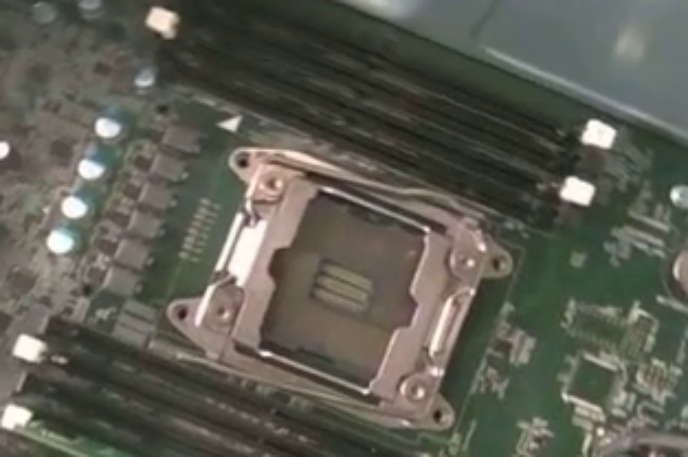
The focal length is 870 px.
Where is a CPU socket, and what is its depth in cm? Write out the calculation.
Position in the image: (348, 275)
Opposite edges: (227, 241), (460, 329)
Span in the image = √((460 - 227)² + (329 - 241)²) = 249 px
Real span ≈ 8.4 cm
Distance from the camera = focal length × real span / span in the image = 870 × 8.4 / 249 = 29.3 cm
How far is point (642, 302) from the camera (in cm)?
30.2
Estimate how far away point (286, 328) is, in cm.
29.3
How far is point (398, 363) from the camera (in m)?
0.290
